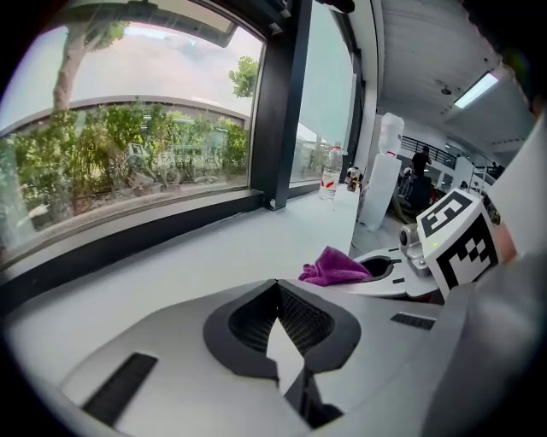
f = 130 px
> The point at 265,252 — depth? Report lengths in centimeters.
around 24.5 cm
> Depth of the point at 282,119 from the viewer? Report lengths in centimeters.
around 30.8 cm
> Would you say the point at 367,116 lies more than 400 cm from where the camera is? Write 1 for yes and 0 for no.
0
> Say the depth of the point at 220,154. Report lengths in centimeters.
around 34.2 cm
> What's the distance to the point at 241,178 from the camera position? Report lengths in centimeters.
around 43.2 cm
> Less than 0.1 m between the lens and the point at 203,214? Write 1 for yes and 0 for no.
0
